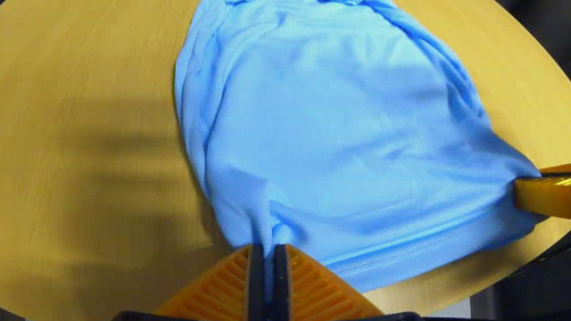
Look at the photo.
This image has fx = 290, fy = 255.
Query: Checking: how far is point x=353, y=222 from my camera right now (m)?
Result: 0.175 m
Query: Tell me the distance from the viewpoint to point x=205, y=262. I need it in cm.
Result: 16.4 cm
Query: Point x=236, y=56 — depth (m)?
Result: 0.238 m
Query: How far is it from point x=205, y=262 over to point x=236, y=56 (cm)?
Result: 19.4 cm
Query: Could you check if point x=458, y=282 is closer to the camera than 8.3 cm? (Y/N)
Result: N
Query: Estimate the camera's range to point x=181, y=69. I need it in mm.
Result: 221 mm
